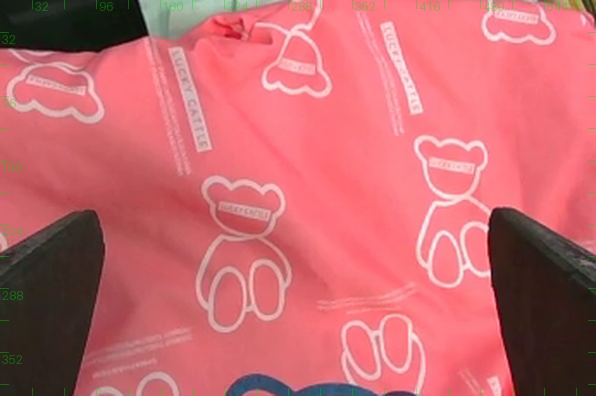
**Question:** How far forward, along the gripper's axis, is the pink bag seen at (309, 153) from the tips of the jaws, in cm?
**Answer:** ~9.1 cm

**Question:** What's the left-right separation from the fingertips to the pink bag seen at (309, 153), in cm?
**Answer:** right: 0.6 cm

